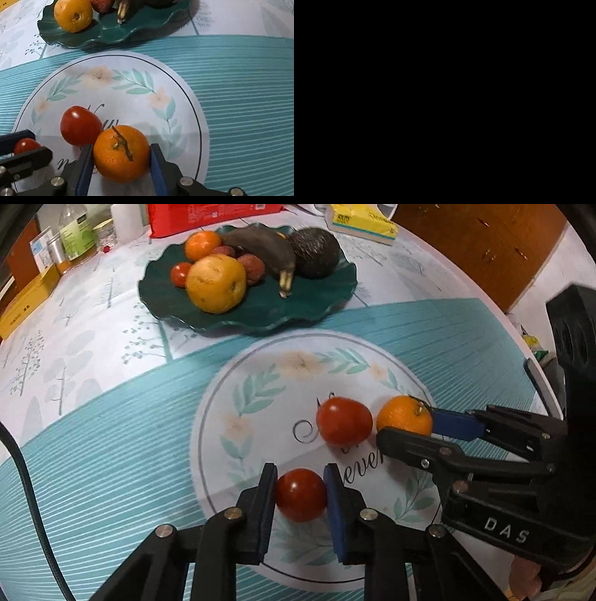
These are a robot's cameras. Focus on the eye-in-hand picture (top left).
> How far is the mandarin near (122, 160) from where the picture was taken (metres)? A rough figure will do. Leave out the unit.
0.10
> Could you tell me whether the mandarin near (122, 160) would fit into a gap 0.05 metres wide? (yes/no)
yes
